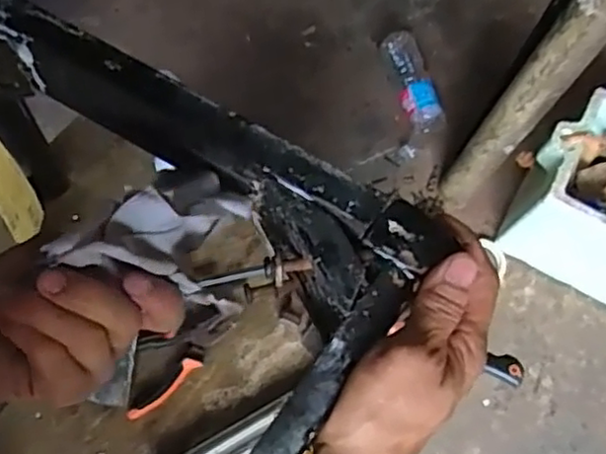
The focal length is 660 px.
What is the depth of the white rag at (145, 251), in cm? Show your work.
Edges: (41, 248), (242, 309)
Physical span ≈ 11.4 cm
Span in the image = √((242 - 41)² + (309 - 248)²) = 210 px
Distance from the camera = focal length × physical span / span in the image = 660 × 11.4 / 210 = 35.8 cm
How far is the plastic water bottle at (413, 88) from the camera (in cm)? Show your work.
Edges: (393, 32), (432, 132)
Physical span ≈ 23.1 cm
Span in the image = √((432 - 393)² + (132 - 32)²) = 107 px
Distance from the camera = focal length × physical span / span in the image = 660 × 23.1 / 107 = 142.5 cm
